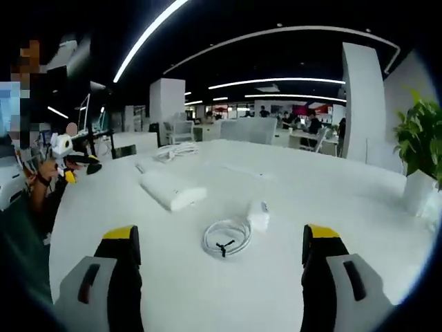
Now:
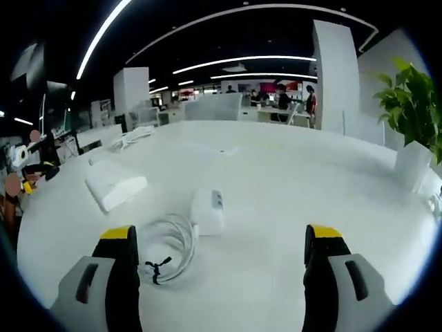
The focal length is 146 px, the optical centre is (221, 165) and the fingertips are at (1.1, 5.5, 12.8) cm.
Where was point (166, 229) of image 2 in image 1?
[230, 224]
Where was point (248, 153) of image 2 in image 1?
[282, 178]
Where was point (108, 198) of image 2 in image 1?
[175, 200]
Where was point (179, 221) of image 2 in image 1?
[240, 219]
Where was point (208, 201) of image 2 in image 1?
[259, 208]
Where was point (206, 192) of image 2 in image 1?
[257, 202]
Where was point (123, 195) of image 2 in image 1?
[187, 200]
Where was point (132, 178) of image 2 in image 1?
[194, 188]
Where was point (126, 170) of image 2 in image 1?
[183, 180]
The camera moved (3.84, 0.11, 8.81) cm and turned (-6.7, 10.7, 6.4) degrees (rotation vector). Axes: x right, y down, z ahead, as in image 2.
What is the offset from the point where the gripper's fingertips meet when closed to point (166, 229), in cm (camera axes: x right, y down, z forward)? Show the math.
Same point in image 1: (230, 224)
Lens distortion: too large to triangulate
Depth ~ 14.5 cm
Right of the camera ~ -6.2 cm
Down from the camera ~ 7.3 cm
From the fingertips = (right, down, depth) - fingertips = (-6.2, 7.3, 14.5) - (1.1, 5.5, 12.8) = (-7.3, 1.8, 1.7) cm
Between the fingers? no
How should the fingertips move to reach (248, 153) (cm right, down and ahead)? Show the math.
Same point in image 1: (282, 178)
Lens distortion: small
Without the rotation = (282, 178) rotated by (6.7, -10.7, -6.4) degrees = (252, 156)
Parallax in x = 252 - 248 = 4 px, too small to triangulate
Depth ~ 36.4 cm
Right of the camera ~ 7.0 cm
Down from the camera ~ -3.1 cm
From the fingertips = (right, down, depth) - fingertips = (7.0, -3.1, 36.4) - (1.1, 5.5, 12.8) = (5.9, -8.6, 23.6) cm
Between the fingers? no
